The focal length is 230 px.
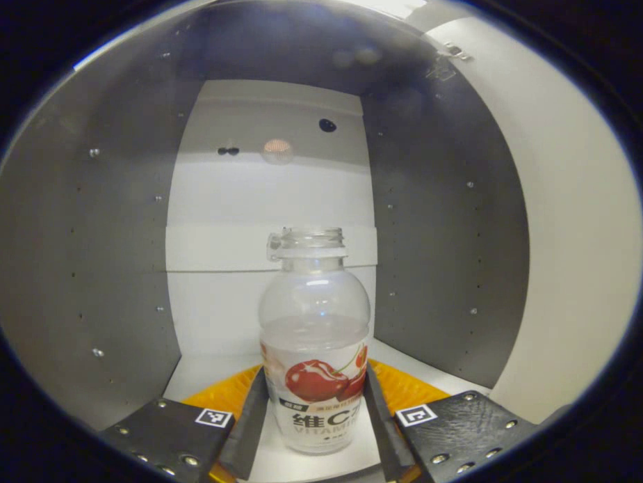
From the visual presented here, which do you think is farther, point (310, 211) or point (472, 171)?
point (310, 211)

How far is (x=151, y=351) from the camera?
0.529 ft

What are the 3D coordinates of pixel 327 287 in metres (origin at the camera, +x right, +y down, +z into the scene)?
(0.003, 0.025, 0.105)

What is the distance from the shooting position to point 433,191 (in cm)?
25.8

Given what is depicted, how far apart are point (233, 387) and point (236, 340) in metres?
0.221

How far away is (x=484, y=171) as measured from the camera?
0.588 ft

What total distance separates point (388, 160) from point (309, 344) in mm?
348

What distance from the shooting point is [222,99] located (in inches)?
11.73

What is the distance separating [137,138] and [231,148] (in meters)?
0.177

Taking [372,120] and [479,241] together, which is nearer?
[479,241]

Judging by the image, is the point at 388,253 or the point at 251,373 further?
the point at 388,253

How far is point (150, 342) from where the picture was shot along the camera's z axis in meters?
0.166

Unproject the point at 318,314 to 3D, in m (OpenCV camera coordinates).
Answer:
(-0.001, 0.039, 0.099)

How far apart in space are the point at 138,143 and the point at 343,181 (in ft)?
1.038

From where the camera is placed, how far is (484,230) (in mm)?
188

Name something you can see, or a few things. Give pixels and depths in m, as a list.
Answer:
- bottle [315,341]: 0.092 m

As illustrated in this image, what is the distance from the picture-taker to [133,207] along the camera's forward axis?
15.8 cm

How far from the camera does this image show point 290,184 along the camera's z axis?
336mm
